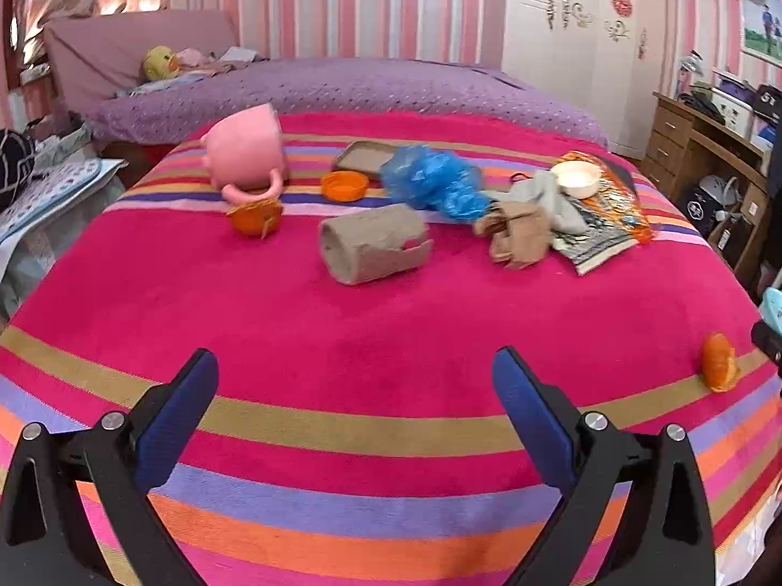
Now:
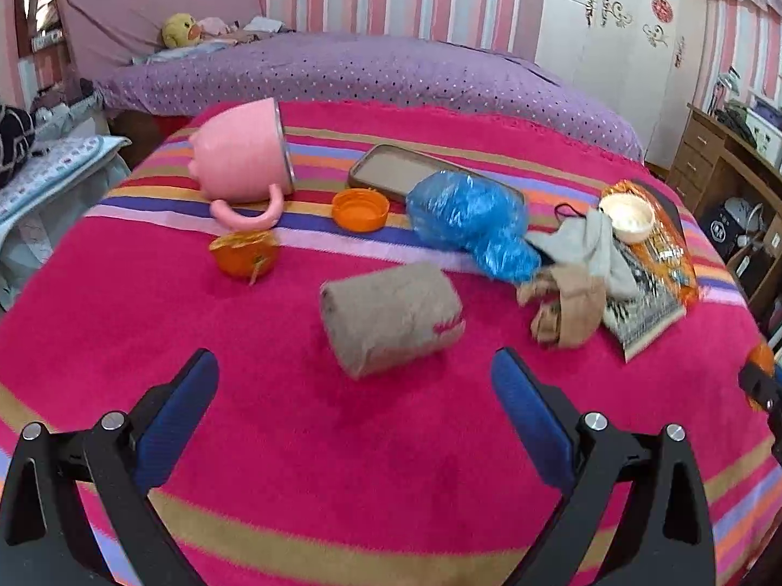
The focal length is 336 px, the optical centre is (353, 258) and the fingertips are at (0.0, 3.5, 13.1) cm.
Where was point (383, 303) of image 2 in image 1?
[367, 226]
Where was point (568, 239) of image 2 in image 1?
[519, 192]
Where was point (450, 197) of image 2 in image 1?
[413, 161]
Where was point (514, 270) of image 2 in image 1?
[470, 210]
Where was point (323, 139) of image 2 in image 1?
[309, 141]
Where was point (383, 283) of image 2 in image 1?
[365, 215]
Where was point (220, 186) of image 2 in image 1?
[229, 174]
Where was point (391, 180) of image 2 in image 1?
[368, 164]
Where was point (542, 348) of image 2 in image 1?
[499, 267]
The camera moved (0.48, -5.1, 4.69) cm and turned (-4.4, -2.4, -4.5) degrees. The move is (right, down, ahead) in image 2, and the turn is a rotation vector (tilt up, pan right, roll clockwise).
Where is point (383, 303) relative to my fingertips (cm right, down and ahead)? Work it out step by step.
Match in image 1: (367, 226)
Lens distortion: small
Corrected for the turn = (367, 226) rotated by (4.4, 2.4, 4.5) degrees = (385, 201)
Shift in y = 201 - 303 = -102 px
Pixels from centre = 201 - 258 = -57 px
Depth = (focal length × move down - pixels from centre × move ahead) / shift = (336 × (-5.1) - (-57) × 4.69) / (-102) = (-1713.6 - (-267.33)) / (-102) = -1446.27 / (-102) = 14.2 cm
Right of the camera = (x - centre x) × depth / focal length = (383 - 353) × 14.2 / 336 = 1.3 cm
Down from the camera = (y - centre y) × depth / focal length = (303 - 258) × 14.2 / 336 = 1.9 cm
From the fingertips = (right, down, depth) - fingertips = (1.3, 1.9, 14.2) - (0.0, 3.5, 13.1) = (1.3, -1.6, 1.1) cm
Is that point where the fingertips would close? maybe
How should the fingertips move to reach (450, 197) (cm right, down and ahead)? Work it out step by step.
Match in image 1: (413, 161)
Lens distortion: small
Corrected for the turn = (413, 161) rotated by (4.4, 2.4, 4.5) degrees = (438, 137)
Shift in y = 137 - 197 = -60 px
Pixels from centre = 137 - 258 = -121 px
Depth = (focal length × move down - pixels from centre × move ahead) / shift = (336 × (-5.1) - (-121) × 4.69) / (-60) = (-1713.6 - (-567.49)) / (-60) = -1146.11 / (-60) = 19.1 cm
Right of the camera ≈ 5.7 cm
Down from the camera ≈ -3.5 cm
From the fingertips = (right, down, depth) - fingertips = (5.7, -3.5, 19.1) - (0.0, 3.5, 13.1) = (5.7, -7.0, 6.0) cm
Is that point where the fingertips would close? no
